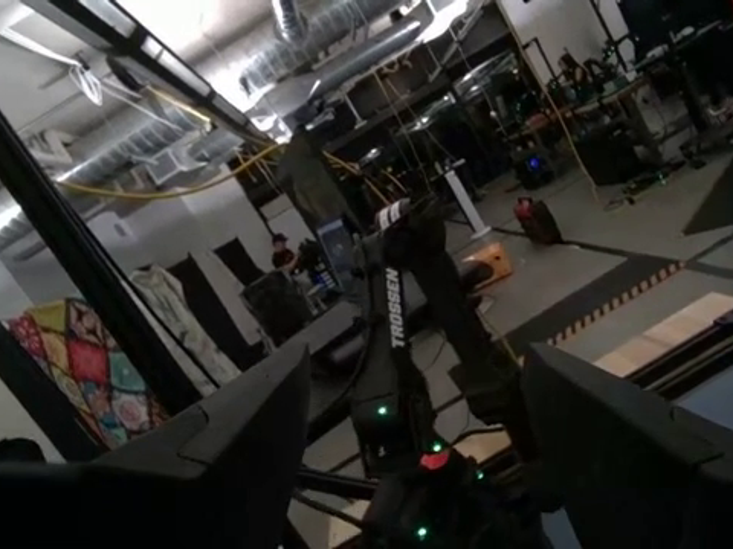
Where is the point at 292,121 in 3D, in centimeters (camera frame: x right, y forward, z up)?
(-80.2, 539.1, 166.6)

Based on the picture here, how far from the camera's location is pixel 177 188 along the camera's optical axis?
17.068 ft

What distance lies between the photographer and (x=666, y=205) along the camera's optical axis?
356.6cm

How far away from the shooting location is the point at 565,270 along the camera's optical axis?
11.694 ft

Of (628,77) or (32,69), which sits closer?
(32,69)

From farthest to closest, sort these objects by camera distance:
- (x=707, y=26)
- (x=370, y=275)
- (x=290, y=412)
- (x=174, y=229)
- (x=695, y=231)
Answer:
(x=174, y=229) > (x=707, y=26) > (x=695, y=231) > (x=370, y=275) > (x=290, y=412)

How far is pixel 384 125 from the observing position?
538.8 centimetres

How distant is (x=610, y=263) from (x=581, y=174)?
252.4 centimetres

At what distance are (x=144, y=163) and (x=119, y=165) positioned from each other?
1.119ft

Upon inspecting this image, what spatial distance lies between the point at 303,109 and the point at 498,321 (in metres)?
3.263

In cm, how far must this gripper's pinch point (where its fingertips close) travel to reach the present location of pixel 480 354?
55.3

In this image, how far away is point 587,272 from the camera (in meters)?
3.341

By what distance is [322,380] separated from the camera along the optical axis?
1324 millimetres

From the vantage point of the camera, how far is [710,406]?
60.1cm

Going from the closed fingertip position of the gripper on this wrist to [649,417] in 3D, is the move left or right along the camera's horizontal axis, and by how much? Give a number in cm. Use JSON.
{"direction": "right", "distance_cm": 2.8}

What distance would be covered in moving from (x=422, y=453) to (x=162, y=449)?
443mm

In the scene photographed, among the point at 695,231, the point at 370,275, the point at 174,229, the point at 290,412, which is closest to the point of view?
the point at 290,412

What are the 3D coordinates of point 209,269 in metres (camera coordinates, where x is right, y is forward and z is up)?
(-1.651, 5.255, 0.056)

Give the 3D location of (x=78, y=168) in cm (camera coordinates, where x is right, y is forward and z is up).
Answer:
(-249.2, 430.2, 91.9)

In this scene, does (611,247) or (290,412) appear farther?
(611,247)

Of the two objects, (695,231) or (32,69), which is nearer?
(695,231)

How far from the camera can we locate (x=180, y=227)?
5252 millimetres

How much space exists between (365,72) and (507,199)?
208.6 centimetres

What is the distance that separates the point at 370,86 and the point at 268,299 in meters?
2.900

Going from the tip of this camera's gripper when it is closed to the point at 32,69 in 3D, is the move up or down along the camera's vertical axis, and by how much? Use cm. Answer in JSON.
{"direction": "up", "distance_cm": 138.7}

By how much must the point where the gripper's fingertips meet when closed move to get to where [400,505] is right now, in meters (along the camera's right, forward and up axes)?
(0.019, 0.341, -0.193)

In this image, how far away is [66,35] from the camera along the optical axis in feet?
10.528
